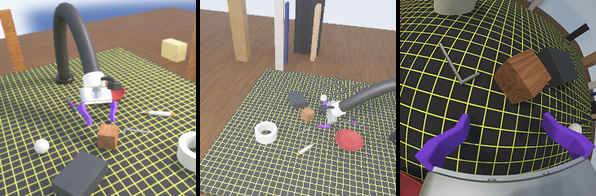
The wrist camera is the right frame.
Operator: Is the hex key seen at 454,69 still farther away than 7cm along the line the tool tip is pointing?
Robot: no
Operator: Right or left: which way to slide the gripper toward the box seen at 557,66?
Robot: right
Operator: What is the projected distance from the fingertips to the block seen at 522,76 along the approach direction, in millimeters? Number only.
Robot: 9
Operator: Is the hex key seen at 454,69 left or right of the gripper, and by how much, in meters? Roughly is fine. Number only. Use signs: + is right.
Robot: -0.07
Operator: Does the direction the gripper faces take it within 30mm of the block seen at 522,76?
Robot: no
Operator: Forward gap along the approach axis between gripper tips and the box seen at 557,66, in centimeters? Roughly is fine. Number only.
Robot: 8
